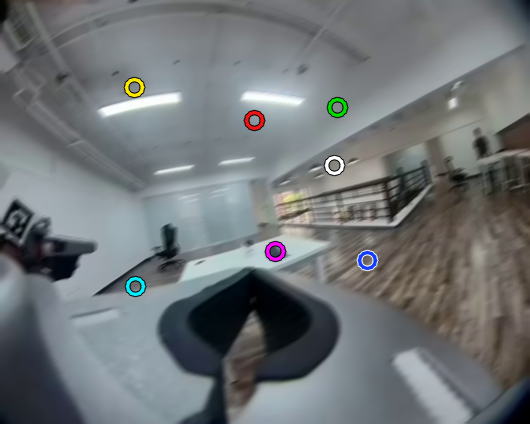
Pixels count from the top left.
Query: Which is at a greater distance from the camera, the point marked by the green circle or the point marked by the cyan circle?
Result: the point marked by the green circle
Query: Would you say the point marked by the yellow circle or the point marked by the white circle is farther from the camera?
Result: the point marked by the white circle
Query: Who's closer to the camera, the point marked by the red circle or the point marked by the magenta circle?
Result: the point marked by the magenta circle
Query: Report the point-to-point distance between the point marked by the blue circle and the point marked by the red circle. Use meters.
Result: about 4.02 m
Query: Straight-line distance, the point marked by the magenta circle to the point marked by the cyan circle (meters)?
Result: about 3.03 m
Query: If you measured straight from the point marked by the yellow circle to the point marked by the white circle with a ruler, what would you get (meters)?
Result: about 6.25 m
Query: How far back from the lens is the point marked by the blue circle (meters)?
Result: about 1.69 m
